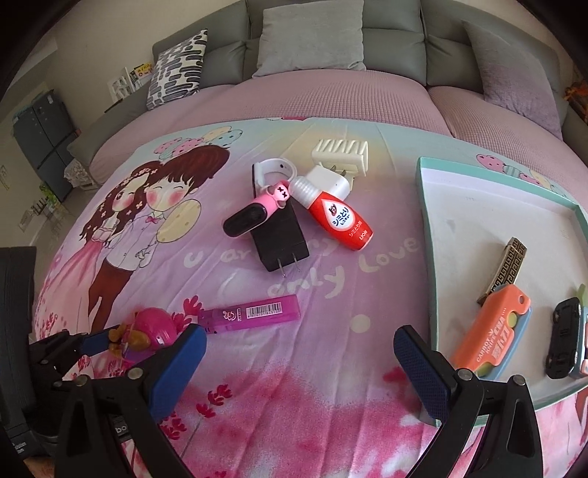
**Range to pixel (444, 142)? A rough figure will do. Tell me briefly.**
0.25 meters, roughly.

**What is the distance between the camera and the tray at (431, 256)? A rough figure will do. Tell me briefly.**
That's 0.14 meters.

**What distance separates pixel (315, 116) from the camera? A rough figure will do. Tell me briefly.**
Close to 0.37 meters.

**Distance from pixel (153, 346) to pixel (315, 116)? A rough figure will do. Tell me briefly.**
It comes to 0.43 meters.

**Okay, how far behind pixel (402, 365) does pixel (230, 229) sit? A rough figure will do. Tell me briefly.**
Roughly 0.08 meters farther from the camera.

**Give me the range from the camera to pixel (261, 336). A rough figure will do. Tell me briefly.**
About 0.16 meters from the camera.

